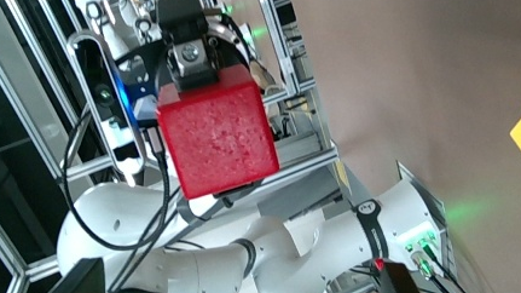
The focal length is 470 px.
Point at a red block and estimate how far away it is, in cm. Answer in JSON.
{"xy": [216, 133], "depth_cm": 21.3}
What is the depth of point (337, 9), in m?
1.109
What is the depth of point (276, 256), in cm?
92.7
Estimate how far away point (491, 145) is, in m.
0.661
